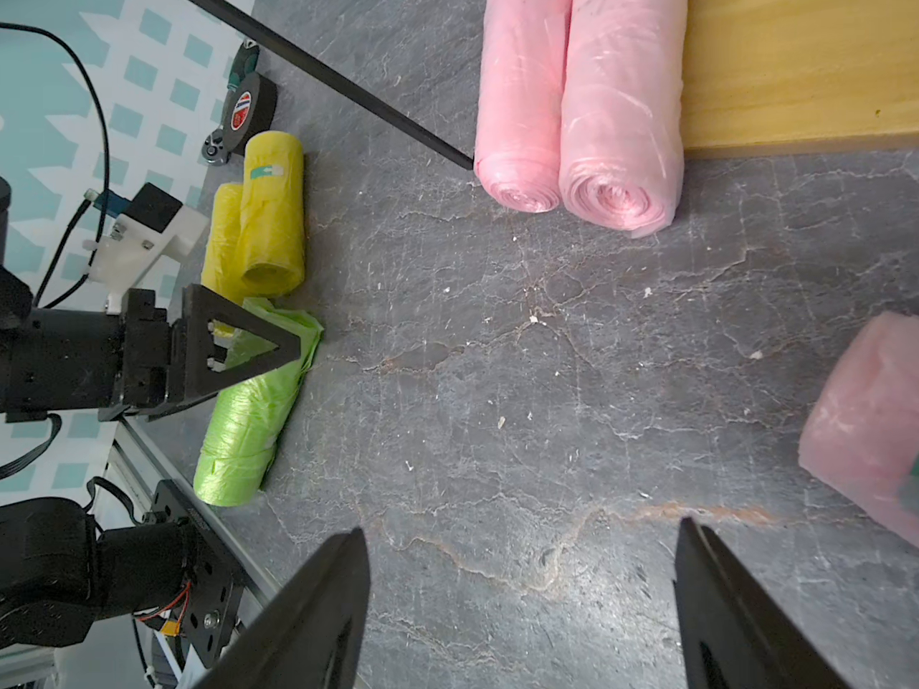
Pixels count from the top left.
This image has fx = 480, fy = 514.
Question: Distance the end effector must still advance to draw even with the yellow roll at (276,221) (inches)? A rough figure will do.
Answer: About 13 in.

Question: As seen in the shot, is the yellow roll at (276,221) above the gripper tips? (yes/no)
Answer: Yes.

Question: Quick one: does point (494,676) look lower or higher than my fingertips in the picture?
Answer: Lower.

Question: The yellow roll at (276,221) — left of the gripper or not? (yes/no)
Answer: Yes.

